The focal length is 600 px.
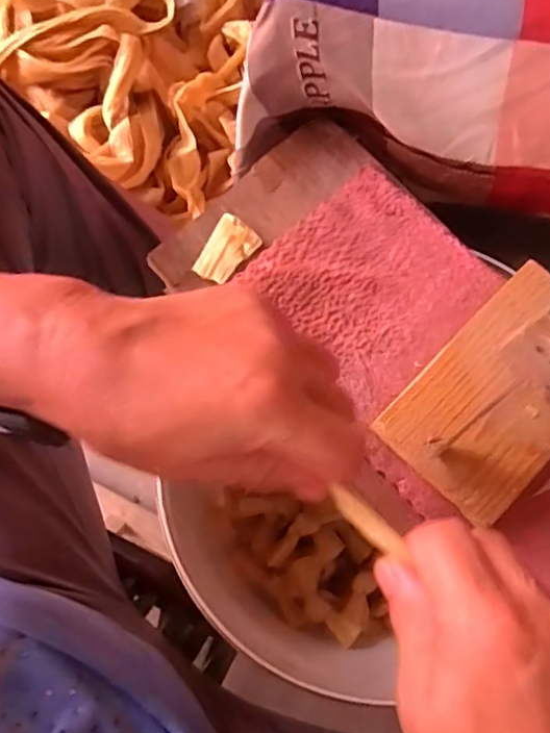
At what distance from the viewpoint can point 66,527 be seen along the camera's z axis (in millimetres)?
407

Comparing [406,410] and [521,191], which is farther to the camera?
[521,191]

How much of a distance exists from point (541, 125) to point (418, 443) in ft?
0.669

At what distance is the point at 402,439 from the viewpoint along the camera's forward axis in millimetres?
344

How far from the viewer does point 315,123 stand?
1.402 feet

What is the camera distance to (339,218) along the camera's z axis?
1.319 ft

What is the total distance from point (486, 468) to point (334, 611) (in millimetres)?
211

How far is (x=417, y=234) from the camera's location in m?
0.393

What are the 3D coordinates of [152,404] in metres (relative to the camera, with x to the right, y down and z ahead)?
(-0.041, 0.015, 0.216)

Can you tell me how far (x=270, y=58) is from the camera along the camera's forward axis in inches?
14.85

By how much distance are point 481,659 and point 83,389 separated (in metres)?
0.164

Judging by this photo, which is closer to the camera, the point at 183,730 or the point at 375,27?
the point at 183,730

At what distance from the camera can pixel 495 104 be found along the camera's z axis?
1.178ft

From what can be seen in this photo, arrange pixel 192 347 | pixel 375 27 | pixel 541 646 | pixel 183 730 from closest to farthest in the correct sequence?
1. pixel 541 646
2. pixel 192 347
3. pixel 183 730
4. pixel 375 27

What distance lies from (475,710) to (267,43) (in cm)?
36.1

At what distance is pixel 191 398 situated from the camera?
0.705ft

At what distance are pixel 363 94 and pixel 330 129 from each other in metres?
0.056

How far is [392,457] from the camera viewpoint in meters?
0.356

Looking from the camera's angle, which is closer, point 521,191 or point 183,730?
point 183,730

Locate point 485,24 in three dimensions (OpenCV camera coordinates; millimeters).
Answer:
(117, -183, 334)

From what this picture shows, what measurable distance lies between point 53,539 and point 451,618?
0.293 m

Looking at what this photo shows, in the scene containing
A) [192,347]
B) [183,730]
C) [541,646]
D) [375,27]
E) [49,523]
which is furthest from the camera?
[49,523]

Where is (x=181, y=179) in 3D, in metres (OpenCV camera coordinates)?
(-0.095, -0.197, 0.686)
